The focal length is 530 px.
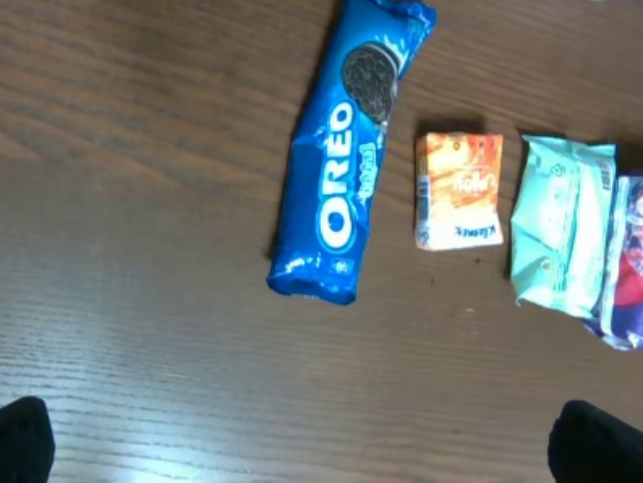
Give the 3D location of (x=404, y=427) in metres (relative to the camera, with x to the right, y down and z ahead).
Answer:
(0.058, 0.131, 0.373)

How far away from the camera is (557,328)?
0.409 metres

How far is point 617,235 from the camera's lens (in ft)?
1.217

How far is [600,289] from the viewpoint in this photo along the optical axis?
0.382 meters

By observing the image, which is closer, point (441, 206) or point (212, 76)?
point (212, 76)

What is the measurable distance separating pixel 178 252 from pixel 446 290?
7.32 inches

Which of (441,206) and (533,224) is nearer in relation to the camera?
(441,206)

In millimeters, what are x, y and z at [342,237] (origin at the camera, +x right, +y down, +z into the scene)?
(12, -2, 314)

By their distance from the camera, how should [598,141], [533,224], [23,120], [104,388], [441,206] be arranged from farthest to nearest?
[598,141] > [533,224] > [441,206] > [104,388] > [23,120]

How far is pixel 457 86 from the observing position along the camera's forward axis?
1.191 ft

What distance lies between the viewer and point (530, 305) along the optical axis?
1.307 feet

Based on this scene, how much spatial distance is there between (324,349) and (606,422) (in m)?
0.272

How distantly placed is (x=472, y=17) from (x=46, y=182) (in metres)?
0.293

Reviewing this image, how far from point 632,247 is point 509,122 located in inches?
4.69

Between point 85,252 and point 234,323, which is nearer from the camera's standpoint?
point 85,252

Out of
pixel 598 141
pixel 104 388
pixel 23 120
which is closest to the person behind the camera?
pixel 23 120

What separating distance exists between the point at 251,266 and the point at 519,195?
19.6cm

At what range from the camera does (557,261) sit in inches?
14.56

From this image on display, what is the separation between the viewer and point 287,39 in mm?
323

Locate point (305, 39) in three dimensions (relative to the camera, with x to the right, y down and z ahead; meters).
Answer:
(-0.011, -0.125, 0.326)

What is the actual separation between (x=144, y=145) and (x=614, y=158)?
0.345 m

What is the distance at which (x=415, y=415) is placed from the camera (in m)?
0.375

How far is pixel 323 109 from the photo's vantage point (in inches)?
12.21
